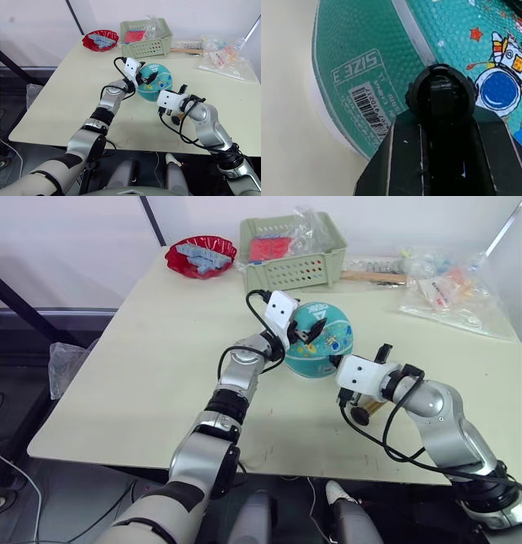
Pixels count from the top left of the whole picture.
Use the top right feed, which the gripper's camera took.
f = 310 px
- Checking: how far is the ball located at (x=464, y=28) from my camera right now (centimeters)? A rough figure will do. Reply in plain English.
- 10cm from the camera.
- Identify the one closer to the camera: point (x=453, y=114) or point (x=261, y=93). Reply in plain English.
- Point (x=453, y=114) sits closer.
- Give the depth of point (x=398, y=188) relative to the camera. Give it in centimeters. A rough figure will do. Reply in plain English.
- Looks like 6cm.
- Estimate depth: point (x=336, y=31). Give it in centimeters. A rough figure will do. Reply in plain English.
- Somewhere near 13cm.
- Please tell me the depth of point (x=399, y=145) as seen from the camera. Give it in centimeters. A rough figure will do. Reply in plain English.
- The depth is 7cm.
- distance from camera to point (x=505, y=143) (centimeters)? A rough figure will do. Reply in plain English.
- Approximately 7cm.
